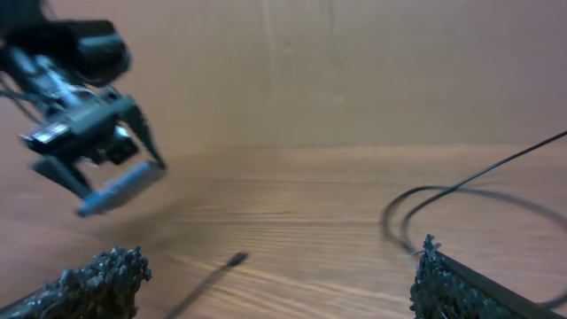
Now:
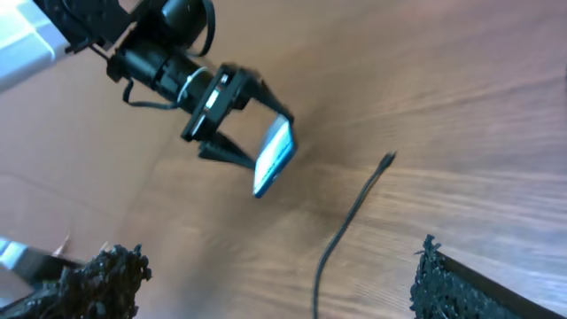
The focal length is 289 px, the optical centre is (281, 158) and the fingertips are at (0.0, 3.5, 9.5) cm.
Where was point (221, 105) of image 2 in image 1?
[92, 119]
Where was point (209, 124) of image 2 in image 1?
[69, 138]
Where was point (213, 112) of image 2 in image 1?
[78, 123]
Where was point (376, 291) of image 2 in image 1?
out of view
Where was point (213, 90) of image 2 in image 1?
[89, 105]
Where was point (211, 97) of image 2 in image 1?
[83, 111]
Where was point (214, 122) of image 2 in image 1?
[76, 136]
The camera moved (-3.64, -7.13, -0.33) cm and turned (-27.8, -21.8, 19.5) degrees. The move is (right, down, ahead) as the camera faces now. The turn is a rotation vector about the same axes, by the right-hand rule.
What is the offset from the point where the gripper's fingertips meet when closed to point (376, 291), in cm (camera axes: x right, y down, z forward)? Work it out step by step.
In image 1: out of view, so can't triangulate
Depth by eye ≈ 30.8 cm
Right of the camera = (x - centre x) · depth / focal length = (376 - 281) · 30.8 / 289 = 10.1 cm
Down from the camera = (y - centre y) · depth / focal length = (291 - 158) · 30.8 / 289 = 14.2 cm
From the fingertips = (right, down, depth) - fingertips = (10.1, 14.2, 30.8) - (0.0, 3.5, 9.5) = (10.1, 10.7, 21.3) cm
Between the fingers? no
